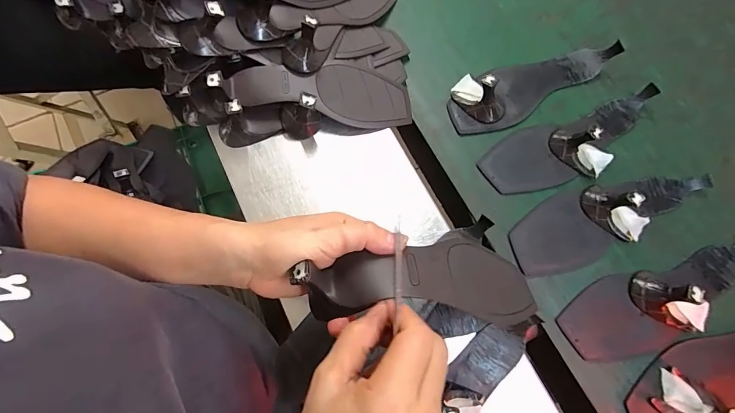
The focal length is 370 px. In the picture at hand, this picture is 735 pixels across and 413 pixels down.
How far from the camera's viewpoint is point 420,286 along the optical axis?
0.841ft

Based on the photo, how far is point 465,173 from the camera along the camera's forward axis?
0.449 m

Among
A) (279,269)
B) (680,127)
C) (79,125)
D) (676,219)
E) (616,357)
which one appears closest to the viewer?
(279,269)

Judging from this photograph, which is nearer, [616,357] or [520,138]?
[616,357]

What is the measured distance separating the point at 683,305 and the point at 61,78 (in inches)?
42.77

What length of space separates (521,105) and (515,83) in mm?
34

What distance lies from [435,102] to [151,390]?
41.6 cm

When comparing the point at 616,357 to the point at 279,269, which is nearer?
the point at 279,269

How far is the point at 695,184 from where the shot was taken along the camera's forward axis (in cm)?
43.6

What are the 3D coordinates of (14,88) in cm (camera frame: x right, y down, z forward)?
(-70.0, -23.5, 72.9)

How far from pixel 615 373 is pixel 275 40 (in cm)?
51.0

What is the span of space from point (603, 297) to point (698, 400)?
11.9 centimetres

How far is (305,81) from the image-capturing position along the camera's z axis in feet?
1.406

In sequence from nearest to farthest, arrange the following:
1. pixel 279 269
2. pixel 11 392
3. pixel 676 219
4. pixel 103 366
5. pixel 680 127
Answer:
pixel 11 392 → pixel 103 366 → pixel 279 269 → pixel 676 219 → pixel 680 127

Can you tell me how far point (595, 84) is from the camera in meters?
0.487

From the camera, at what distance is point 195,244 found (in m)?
0.264

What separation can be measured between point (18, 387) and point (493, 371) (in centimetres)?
34.4

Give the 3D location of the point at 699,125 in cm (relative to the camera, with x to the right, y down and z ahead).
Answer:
(43.1, -10.6, 47.7)

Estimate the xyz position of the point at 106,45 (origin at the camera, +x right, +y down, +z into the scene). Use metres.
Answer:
(-0.523, -0.323, 0.736)

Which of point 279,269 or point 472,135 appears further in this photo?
point 472,135

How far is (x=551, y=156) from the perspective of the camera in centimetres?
45.2

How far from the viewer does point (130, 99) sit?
55.08 inches

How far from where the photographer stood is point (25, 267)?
7.84 inches
